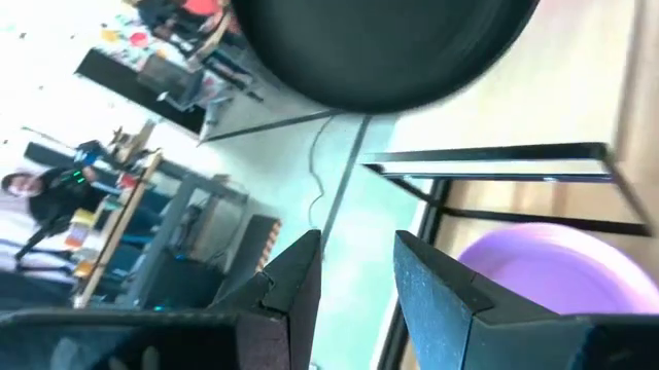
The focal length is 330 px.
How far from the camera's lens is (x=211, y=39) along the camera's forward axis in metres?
3.085

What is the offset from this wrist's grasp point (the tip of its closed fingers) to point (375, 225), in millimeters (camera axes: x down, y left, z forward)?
(182, -221, 1665)

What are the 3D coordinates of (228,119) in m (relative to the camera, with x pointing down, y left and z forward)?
(-0.966, 1.469, 4.721)

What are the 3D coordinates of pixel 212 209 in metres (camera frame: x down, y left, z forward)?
(0.201, 1.118, 3.126)

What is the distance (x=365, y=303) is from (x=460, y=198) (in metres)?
1.279

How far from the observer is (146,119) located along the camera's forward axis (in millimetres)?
4705

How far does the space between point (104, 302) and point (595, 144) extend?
10.384ft

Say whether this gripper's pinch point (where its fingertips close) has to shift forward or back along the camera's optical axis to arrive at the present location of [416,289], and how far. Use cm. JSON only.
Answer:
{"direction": "back", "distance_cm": 2.5}

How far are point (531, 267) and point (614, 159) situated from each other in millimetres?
179

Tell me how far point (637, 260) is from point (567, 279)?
0.056 m

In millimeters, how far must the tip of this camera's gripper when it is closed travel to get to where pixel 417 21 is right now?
165

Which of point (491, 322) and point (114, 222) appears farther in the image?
point (114, 222)

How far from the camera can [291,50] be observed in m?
0.225

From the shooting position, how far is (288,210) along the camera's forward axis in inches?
98.13

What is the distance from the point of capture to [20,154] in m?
3.832

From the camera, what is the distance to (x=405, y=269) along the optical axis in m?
0.092

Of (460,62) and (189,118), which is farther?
(189,118)

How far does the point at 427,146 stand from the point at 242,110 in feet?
14.318

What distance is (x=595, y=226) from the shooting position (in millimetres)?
325

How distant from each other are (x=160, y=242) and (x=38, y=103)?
3010 mm

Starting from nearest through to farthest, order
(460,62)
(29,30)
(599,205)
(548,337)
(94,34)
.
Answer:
1. (548,337)
2. (460,62)
3. (599,205)
4. (29,30)
5. (94,34)

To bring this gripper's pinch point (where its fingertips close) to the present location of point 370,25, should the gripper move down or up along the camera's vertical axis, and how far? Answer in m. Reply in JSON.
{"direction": "up", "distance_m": 0.125}

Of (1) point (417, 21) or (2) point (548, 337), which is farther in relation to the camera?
(1) point (417, 21)

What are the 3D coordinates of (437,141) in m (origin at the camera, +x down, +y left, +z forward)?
(-0.045, -0.102, 0.324)

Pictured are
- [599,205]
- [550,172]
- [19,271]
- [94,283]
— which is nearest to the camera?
[550,172]

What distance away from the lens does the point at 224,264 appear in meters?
2.862

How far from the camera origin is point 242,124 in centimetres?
412.7
